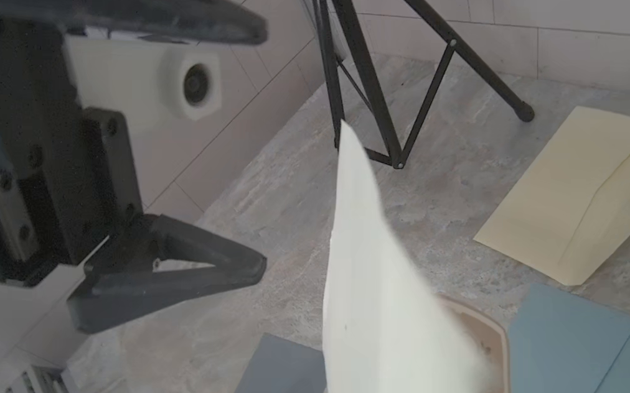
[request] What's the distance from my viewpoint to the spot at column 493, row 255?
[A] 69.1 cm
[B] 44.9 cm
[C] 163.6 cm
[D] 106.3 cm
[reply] B
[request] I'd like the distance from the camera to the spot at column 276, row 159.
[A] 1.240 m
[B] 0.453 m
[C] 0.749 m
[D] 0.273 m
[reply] C
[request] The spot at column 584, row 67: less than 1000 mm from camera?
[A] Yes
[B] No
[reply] A
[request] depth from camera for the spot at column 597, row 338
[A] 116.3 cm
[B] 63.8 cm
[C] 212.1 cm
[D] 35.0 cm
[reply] D
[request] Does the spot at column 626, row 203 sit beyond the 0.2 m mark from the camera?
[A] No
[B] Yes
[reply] B
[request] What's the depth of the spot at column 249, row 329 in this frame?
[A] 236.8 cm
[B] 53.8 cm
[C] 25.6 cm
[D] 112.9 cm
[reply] B
